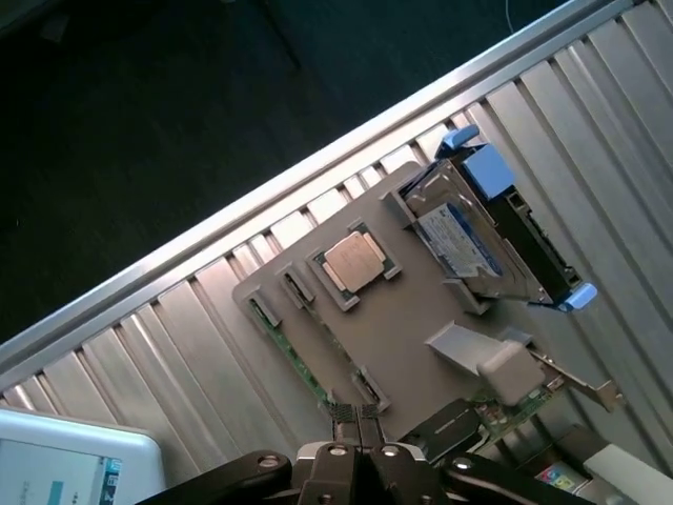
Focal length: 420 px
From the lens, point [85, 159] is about 1227 mm away.
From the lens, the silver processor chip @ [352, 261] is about 360 mm away.
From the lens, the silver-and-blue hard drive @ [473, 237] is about 264 mm away.
